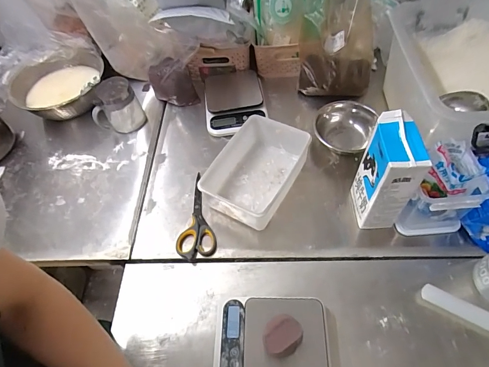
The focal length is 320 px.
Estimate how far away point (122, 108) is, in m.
0.735
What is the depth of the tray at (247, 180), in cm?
66.1
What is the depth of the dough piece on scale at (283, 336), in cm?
47.4
